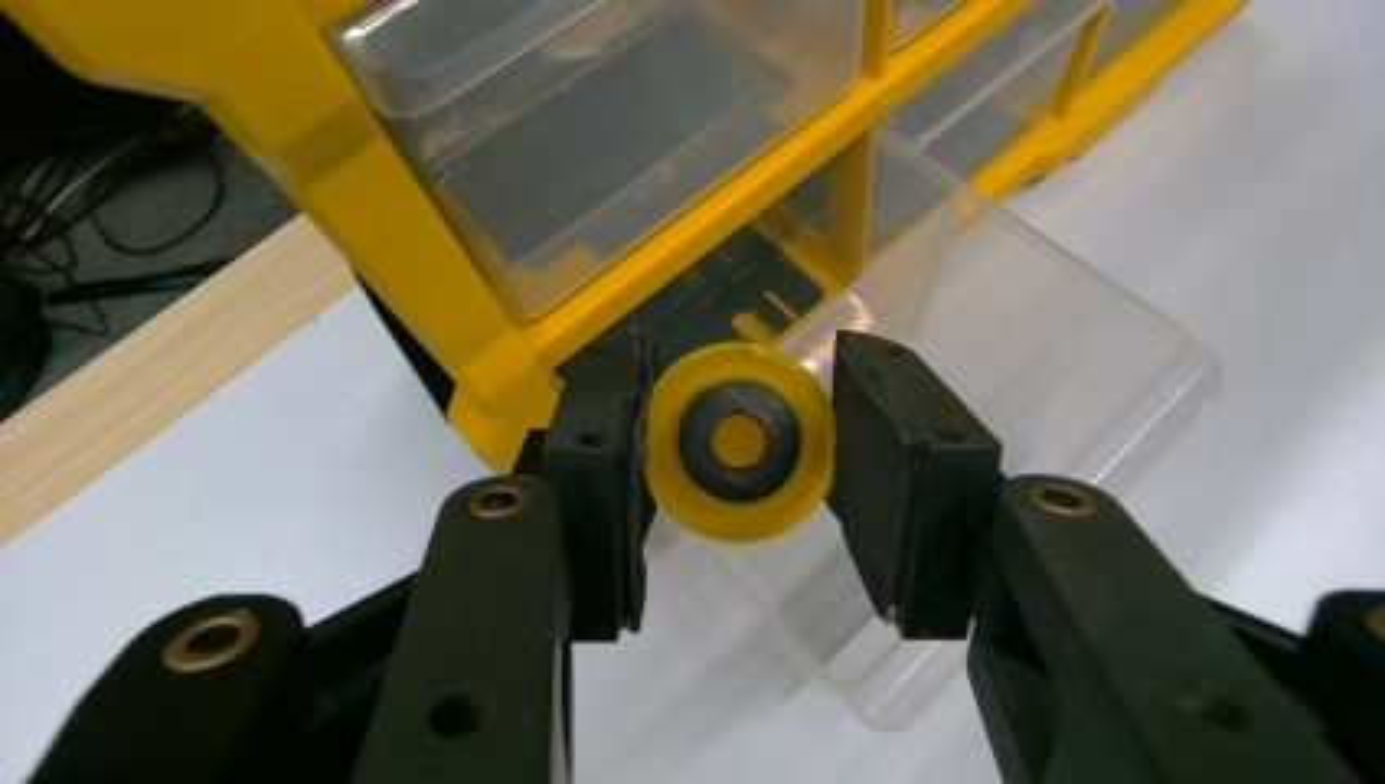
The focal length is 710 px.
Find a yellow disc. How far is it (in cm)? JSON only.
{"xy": [733, 364], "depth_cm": 9.3}
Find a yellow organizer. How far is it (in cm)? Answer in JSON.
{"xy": [243, 57], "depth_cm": 9.2}
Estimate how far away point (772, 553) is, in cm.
25.6
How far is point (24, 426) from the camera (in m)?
0.360
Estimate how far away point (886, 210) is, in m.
0.230
